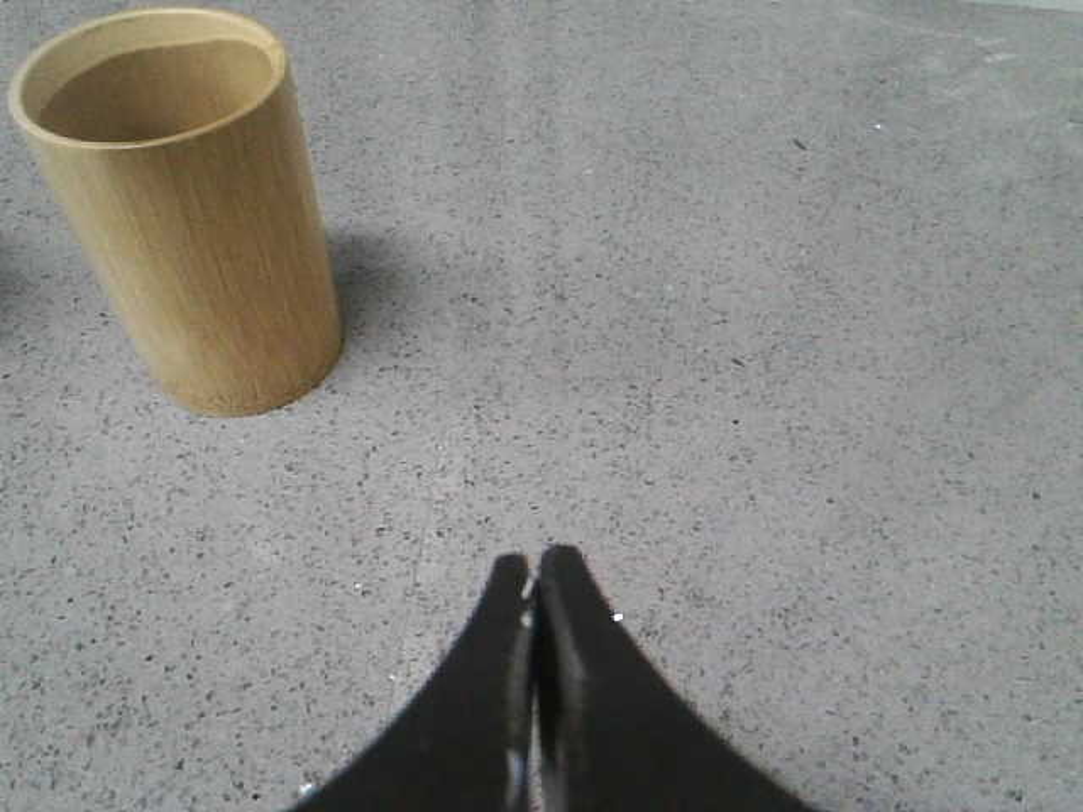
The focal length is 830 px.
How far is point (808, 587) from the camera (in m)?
0.30
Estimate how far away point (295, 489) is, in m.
0.32
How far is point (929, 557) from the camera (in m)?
0.31
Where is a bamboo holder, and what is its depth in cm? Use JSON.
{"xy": [156, 114], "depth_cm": 30.2}
